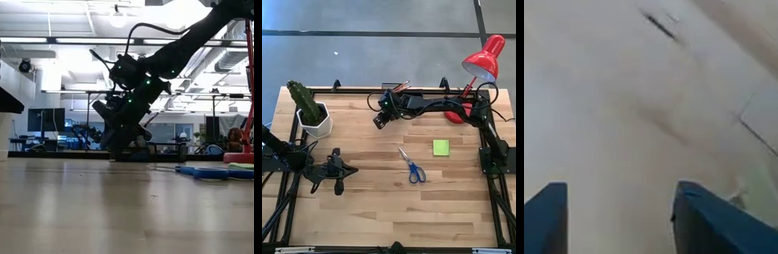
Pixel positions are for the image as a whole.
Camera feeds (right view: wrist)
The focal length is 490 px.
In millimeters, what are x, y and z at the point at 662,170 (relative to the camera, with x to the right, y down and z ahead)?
(3, 12, 138)

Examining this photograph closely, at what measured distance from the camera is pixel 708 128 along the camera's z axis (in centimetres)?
13.9

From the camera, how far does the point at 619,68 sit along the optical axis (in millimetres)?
147

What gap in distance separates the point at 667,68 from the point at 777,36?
0.031 meters

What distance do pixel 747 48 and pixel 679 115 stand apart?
0.088 feet

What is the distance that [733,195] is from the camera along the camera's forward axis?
0.134m

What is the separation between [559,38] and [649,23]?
2.8cm

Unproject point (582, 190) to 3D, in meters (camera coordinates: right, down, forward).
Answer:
(-0.020, 0.018, 0.139)

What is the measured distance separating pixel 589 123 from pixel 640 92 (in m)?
0.018

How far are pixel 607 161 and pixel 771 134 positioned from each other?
0.148ft

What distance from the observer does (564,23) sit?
0.501 ft

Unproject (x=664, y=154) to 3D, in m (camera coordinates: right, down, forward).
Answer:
(0.003, 0.008, 0.139)

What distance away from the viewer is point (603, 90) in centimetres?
14.6

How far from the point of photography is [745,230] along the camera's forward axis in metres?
0.084

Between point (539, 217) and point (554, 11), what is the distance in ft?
0.292

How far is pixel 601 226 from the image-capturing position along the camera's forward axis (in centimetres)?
13.6

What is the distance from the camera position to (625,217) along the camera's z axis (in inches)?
5.37

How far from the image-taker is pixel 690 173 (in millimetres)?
137
